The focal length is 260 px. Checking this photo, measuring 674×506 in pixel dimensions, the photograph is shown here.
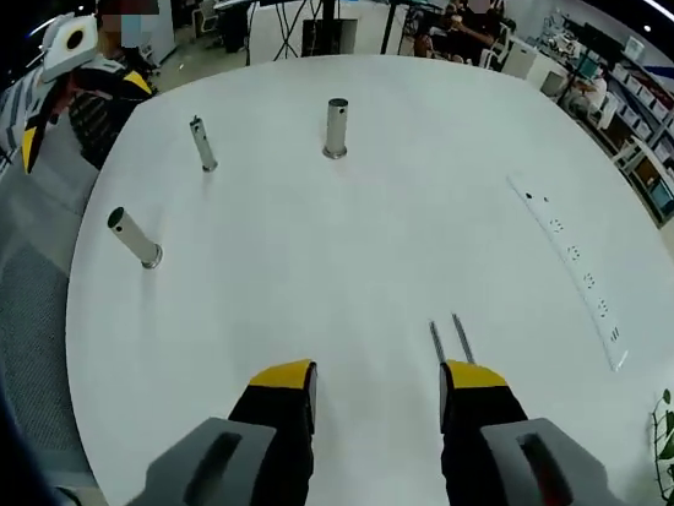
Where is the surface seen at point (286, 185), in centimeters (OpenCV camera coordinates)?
(-5.0, -6.5, 24.4)

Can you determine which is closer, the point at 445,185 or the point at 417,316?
the point at 417,316

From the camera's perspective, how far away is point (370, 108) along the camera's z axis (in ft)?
1.073

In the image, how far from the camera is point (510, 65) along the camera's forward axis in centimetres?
192.3

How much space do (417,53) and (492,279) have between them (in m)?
2.294

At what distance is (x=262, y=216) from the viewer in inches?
8.84

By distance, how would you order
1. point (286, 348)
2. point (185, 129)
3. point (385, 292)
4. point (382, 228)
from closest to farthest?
point (286, 348) → point (385, 292) → point (382, 228) → point (185, 129)

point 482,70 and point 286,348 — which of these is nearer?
point 286,348

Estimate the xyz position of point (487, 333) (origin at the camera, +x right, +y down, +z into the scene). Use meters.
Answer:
(0.118, 0.066, 0.174)

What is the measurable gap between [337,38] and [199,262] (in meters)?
2.362

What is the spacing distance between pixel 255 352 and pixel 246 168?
0.186 metres

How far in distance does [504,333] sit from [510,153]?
0.278 m

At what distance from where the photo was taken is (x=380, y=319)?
0.182m

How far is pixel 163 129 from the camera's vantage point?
307mm

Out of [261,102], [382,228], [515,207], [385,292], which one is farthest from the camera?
[261,102]

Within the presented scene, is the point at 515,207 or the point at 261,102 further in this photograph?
the point at 261,102

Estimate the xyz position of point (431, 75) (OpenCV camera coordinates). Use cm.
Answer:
(19.1, -38.0, 43.0)

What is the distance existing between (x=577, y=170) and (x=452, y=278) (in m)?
0.414

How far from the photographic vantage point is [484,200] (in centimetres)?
24.6

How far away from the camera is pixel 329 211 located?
229 millimetres

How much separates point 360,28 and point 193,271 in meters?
2.041

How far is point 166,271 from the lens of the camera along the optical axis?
19.3 cm

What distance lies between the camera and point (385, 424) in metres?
0.144
